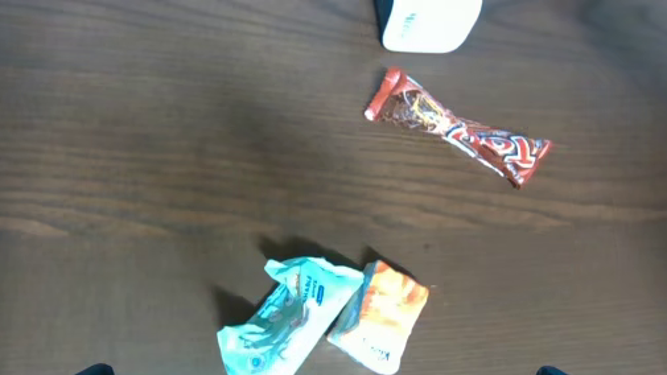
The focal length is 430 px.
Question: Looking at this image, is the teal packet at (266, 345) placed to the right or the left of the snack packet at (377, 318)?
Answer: left

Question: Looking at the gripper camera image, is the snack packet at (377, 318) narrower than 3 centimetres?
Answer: No.

